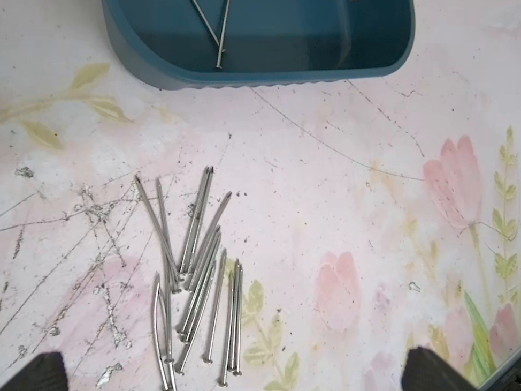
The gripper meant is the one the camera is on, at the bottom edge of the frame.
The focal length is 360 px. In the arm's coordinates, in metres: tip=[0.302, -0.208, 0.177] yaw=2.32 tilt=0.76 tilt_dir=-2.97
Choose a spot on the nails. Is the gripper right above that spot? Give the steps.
Nails: at (194, 277)
Spot straight below the gripper: (123, 284)
Offset right in the picture ≈ 0.048 m
Offset up in the picture ≈ 0.002 m
Picture right, in the arm's axes = (cos(yaw), sin(yaw)) = (cos(2.32), sin(2.32)) = (-0.681, 0.732)
Picture up, in the arm's axes = (-sin(yaw), cos(yaw)) = (-0.732, -0.681)
Move = offset right × picture right + offset up × picture up = 0.048 × (-0.681, 0.732) + 0.002 × (-0.732, -0.681) = (-0.034, 0.034) m
New position = tip + move = (0.302, -0.208) + (-0.034, 0.034) = (0.268, -0.174) m
Length of the move = √((-0.034)² + 0.034²) = 0.048 m
Lined up (within 0.02 m)? 0.048 ≥ 0.02, so no
